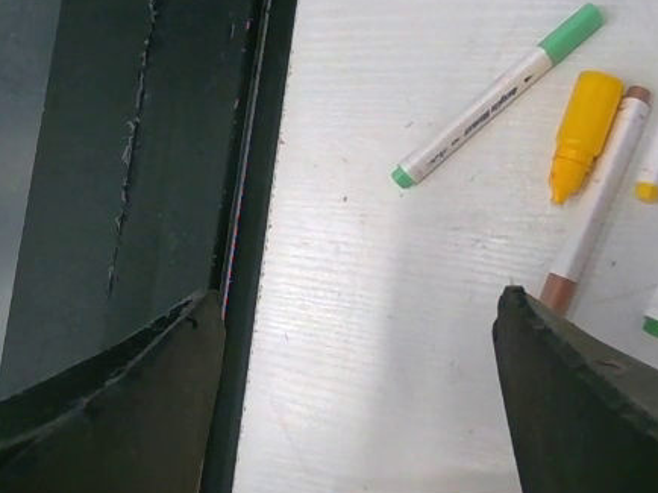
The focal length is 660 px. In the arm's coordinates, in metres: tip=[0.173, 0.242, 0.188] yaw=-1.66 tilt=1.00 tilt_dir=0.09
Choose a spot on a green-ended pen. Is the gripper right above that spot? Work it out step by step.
Green-ended pen: pixel (582, 21)
Going straight down, the gripper lands at: (460, 298)
Gap right in the picture ≈ 0.061 m
Gap up in the picture ≈ 0.127 m
Picture right, in the arm's axes = (cos(yaw), sin(yaw)) = (cos(-1.66), sin(-1.66)) = (-0.089, -0.996)
Picture up, in the arm's axes = (-sin(yaw), cos(yaw)) = (0.996, -0.089)
Move = gap right · picture right + gap up · picture up = 0.061 · (-0.089, -0.996) + 0.127 · (0.996, -0.089) = (0.121, -0.072) m
Goal = tip + move = (0.173, 0.242) + (0.121, -0.072) = (0.294, 0.170) m
Length of the move = √(0.121² + (-0.072)²) = 0.141 m
Lined up (within 0.02 m)? 0.141 ≥ 0.02, so no
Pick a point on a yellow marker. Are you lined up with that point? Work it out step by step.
Yellow marker: pixel (596, 93)
Going straight down, the gripper lands at: (460, 298)
Gap right in the picture ≈ 0.064 m
Gap up in the picture ≈ 0.090 m
Picture right, in the arm's axes = (cos(yaw), sin(yaw)) = (cos(-1.66), sin(-1.66)) = (-0.089, -0.996)
Picture up, in the arm's axes = (-sin(yaw), cos(yaw)) = (0.996, -0.089)
Move = gap right · picture right + gap up · picture up = 0.064 · (-0.089, -0.996) + 0.090 · (0.996, -0.089) = (0.084, -0.072) m
Goal = tip + move = (0.173, 0.242) + (0.084, -0.072) = (0.257, 0.170) m
Length of the move = √(0.084² + (-0.072)²) = 0.111 m
Lined up (within 0.02 m)? 0.111 ≥ 0.02, so no
